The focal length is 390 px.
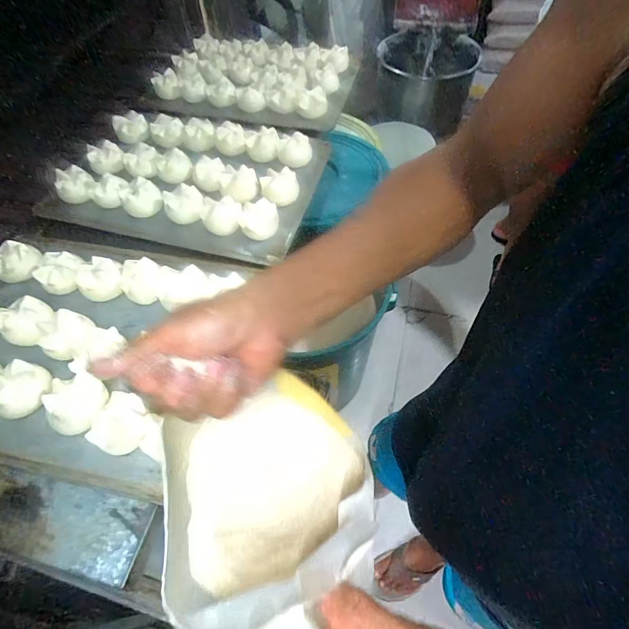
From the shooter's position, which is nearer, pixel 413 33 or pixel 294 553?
pixel 294 553

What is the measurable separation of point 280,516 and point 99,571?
213 mm

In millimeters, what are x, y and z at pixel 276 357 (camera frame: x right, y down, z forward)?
(-29, 32, 287)

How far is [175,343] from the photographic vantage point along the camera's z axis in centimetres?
25.7

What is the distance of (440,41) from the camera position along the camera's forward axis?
155.6 cm

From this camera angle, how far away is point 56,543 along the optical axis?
39.6 centimetres

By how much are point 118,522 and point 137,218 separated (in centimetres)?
44.8

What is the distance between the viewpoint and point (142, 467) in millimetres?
430

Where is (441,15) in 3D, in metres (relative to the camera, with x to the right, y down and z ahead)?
(0.497, -1.172, 1.509)

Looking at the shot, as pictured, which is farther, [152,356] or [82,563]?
[82,563]

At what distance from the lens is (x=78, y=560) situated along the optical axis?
386 mm

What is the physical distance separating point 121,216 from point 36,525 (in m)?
0.448

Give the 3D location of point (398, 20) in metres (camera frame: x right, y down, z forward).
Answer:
(0.322, -1.128, 1.480)

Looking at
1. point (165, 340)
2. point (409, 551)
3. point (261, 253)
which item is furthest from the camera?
point (409, 551)

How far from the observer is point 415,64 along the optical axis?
1.577 meters

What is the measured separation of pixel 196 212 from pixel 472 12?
64.27 inches

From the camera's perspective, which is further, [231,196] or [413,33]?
[413,33]

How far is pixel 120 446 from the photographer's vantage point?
0.424 meters

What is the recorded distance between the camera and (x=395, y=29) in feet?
4.967

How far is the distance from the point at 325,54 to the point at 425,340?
0.899 m

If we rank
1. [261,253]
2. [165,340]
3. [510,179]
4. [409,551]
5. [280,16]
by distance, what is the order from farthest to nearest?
[280,16], [409,551], [261,253], [510,179], [165,340]

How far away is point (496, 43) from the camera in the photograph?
2.164 meters

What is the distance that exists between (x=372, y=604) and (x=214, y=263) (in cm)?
47.6
